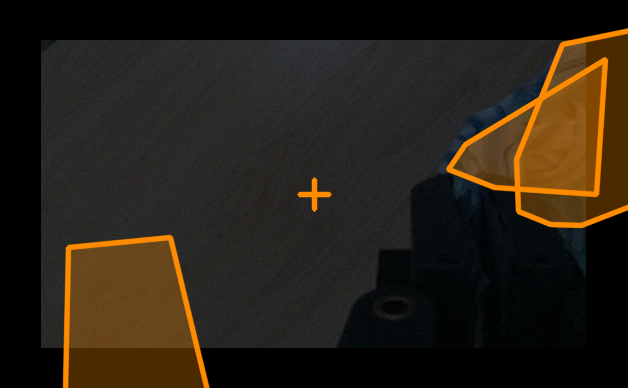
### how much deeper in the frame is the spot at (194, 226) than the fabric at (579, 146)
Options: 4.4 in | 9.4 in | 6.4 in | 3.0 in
6.4 in

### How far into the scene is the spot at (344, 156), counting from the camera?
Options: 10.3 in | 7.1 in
10.3 in

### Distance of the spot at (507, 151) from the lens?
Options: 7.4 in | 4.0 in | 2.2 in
4.0 in

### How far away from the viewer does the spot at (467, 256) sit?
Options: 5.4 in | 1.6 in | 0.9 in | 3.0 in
3.0 in

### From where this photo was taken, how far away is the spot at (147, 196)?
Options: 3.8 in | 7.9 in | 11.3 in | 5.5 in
11.3 in

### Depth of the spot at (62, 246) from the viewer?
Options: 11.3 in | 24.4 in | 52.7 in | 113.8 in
11.3 in

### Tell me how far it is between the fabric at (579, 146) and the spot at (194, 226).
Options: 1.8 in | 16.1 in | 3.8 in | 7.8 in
7.8 in

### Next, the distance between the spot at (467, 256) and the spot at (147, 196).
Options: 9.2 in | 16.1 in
9.2 in

